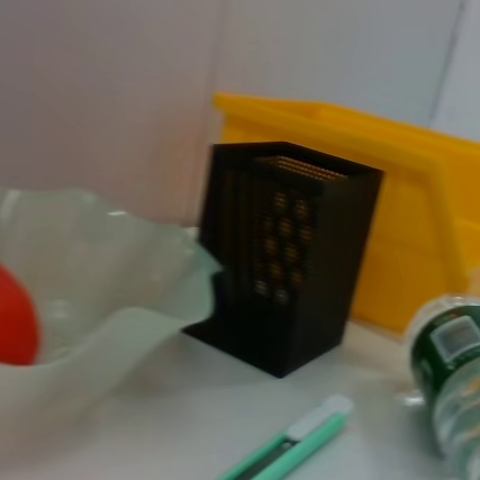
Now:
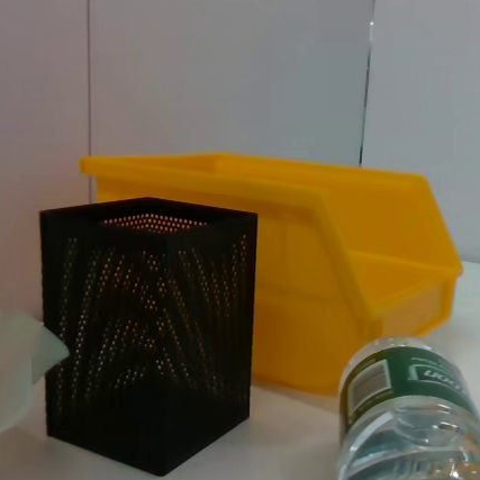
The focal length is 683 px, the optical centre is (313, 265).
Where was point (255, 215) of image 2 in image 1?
[383, 172]
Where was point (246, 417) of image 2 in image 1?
[339, 343]
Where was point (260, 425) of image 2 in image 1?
[351, 351]
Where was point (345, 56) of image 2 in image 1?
[437, 19]
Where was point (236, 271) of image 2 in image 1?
[360, 219]
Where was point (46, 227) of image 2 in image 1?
[218, 159]
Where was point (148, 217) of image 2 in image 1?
[282, 160]
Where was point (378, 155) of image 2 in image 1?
[450, 119]
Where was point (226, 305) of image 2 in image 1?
[347, 246]
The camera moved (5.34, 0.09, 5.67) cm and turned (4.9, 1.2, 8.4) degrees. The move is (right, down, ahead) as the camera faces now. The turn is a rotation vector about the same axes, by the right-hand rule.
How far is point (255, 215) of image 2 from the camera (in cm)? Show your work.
Match in image 1: (383, 172)
Lens distortion: small
With the camera's turn undone = (383, 172) rotated by (-4.9, -1.2, -8.4) degrees = (358, 223)
Parallax in x = 358 − 255 = 103 px
Pixels from centre = 358 − 313 = 45 px
Depth = (focal length × move right − pixels from centre × move ahead) / parallax = (683 × 5.34 − 45 × 5.67) / 103 = (3647.22 − 255.15) / 103 = 3392.07 / 103 = 32.9 cm
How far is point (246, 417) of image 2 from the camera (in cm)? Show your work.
Match in image 1: (339, 343)
Lens distortion: small
With the camera's turn undone = (339, 343) rotated by (-4.9, -1.2, -8.4) degrees = (341, 399)
Parallax in x = 341 − 246 = 95 px
Pixels from centre = 341 − 313 = 28 px
Depth = (focal length × move right − pixels from centre × move ahead) / parallax = (683 × 5.34 − 28 × 5.67) / 95 = (3647.22 − 158.76) / 95 = 3488.46 / 95 = 36.7 cm
